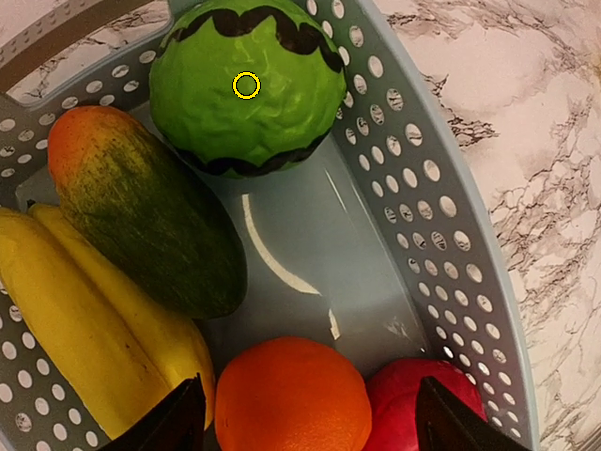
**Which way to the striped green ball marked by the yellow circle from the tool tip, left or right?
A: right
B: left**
B

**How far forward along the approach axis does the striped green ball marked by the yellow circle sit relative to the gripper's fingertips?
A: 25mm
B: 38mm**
B

